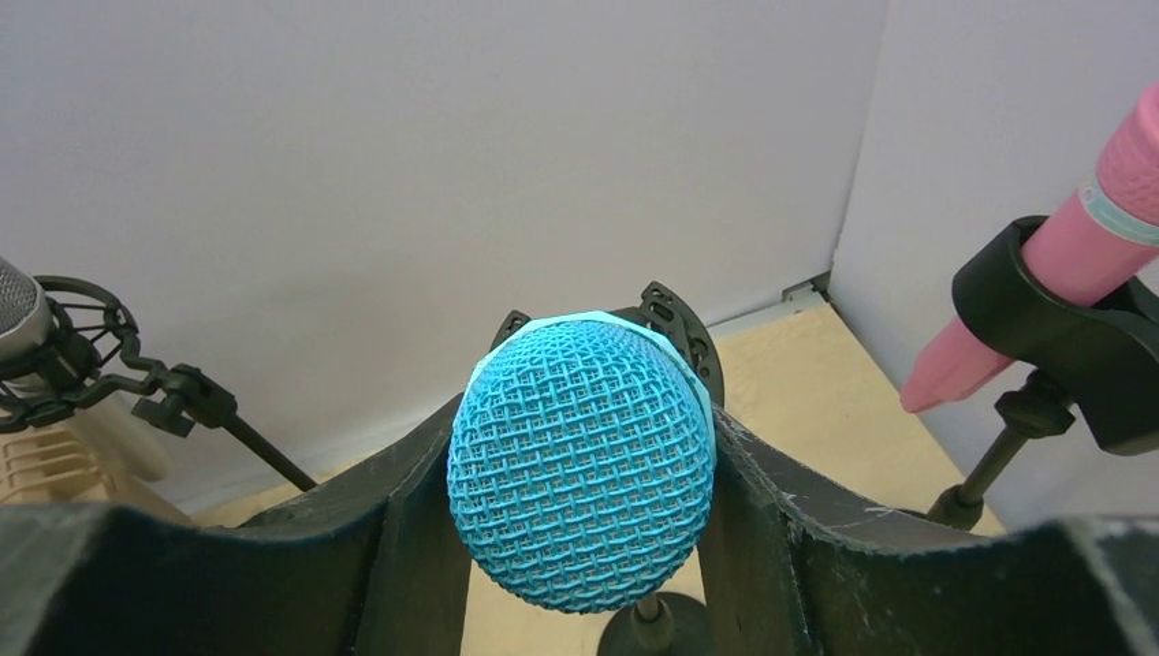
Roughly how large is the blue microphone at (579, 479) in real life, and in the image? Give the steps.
True size ≈ 5.1 cm
Edges: (564, 610), (599, 312)
Size in the image = √((599 − 564)² + (610 − 312)²) = 300 px
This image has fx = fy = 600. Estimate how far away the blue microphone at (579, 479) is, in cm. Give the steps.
Depth = focal length × true size / size in the image = 600 × 5.1 / 300 = 10.2 cm
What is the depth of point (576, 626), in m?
0.488
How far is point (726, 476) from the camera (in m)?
0.099
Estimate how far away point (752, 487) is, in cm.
8.5
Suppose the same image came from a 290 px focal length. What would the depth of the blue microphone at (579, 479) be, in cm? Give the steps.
Depth = focal length × true size / size in the image = 290 × 5.1 / 300 = 4.9 cm
